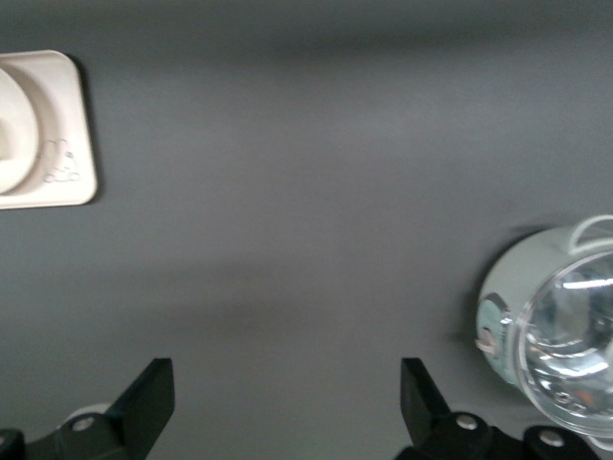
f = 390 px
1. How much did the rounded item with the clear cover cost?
The photo can't show that.
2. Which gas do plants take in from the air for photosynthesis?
Carbon dioxide.
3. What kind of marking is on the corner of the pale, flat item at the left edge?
A small line drawing of a cartoon animal.
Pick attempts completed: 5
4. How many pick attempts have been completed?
5 pick attempts have been completed.
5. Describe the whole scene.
A plain grey surface fills most of the view, with a pale, rounded-corner item partly visible at the upper left. A rounded, pale green item with a clear cover and a handle sits at the right edge. Two black gripper fingers reach in from the bottom.
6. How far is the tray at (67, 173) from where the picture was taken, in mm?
Around 586 millimetres.
